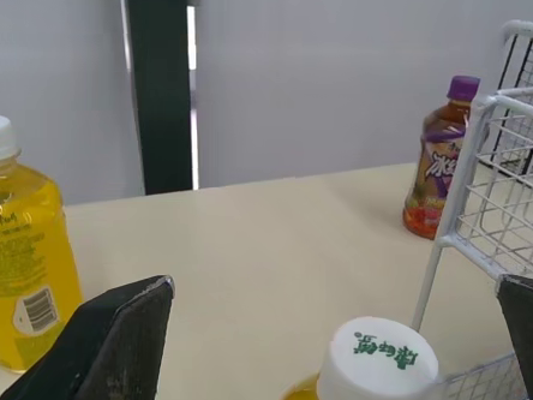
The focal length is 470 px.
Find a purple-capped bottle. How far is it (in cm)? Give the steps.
Position in the image: (439, 156)
Opposite edges: (415, 233), (458, 76)
Apparent size = √((458 − 415)² + (233 − 76)²) = 163 px
True size ≈ 15.4 cm
Distance from the camera = focal length × true size / apparent size = 470 × 15.4 / 163 = 44.4 cm
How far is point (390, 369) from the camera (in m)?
0.118
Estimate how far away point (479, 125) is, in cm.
15.9
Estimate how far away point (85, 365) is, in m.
0.063
